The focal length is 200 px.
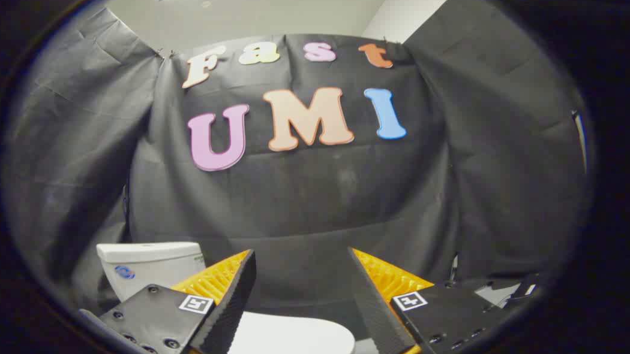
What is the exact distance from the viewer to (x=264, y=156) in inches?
29.50

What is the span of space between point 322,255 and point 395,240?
316 millimetres

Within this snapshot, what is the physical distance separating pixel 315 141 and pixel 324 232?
412mm

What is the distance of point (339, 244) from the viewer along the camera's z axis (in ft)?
2.36

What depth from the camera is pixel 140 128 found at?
660 mm

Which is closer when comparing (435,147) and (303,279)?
(303,279)

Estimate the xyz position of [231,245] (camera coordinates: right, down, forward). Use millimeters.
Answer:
(-325, 312, 684)

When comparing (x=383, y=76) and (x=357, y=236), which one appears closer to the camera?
(x=357, y=236)

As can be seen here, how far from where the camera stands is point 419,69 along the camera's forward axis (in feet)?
3.10

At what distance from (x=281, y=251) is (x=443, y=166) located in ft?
2.82

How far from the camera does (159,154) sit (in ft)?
2.31

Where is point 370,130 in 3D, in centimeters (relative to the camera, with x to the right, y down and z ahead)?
(24.1, -22.7, 80.4)

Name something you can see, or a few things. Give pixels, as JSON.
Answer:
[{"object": "toilet lid", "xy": [290, 348]}, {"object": "white tank", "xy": [146, 264]}]

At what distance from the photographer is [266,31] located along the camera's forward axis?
3.137 ft

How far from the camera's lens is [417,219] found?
0.76 metres

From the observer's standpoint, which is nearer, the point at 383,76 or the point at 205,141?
the point at 205,141

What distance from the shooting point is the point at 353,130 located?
31.32 inches

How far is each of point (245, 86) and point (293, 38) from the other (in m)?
0.49
